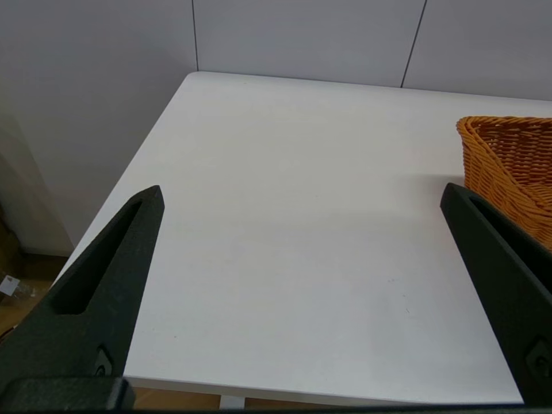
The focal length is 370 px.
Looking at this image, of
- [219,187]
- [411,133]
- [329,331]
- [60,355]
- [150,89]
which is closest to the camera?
[60,355]

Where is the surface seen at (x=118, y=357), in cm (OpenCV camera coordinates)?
(-3.4, 3.3, 8.0)

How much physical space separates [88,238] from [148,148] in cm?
18.5

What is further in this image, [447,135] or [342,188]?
[447,135]

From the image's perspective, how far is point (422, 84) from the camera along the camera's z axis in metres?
0.708

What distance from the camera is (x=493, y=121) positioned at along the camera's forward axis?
43.0 centimetres

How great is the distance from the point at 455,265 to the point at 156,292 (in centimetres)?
30.1

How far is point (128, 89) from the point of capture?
75.5 cm

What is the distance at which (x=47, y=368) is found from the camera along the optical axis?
62 millimetres

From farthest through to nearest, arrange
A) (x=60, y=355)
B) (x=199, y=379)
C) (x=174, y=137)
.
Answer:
(x=174, y=137) → (x=199, y=379) → (x=60, y=355)

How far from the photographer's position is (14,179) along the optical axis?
956 mm

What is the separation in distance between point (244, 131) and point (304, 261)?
10.24 inches

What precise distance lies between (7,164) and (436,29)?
3.310 ft

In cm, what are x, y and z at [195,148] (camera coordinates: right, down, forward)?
(-11.1, -8.1, 51.6)

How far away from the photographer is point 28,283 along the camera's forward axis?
3.745 feet

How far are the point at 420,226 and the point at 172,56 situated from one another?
0.550 meters

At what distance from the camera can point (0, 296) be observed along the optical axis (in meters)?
1.080

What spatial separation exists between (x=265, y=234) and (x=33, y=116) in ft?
2.306

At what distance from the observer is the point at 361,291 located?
1.151 ft

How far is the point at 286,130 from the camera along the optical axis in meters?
0.569

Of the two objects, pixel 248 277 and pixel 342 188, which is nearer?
pixel 248 277

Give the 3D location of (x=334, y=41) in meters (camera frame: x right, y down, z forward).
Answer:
(0.105, -0.297, 0.666)
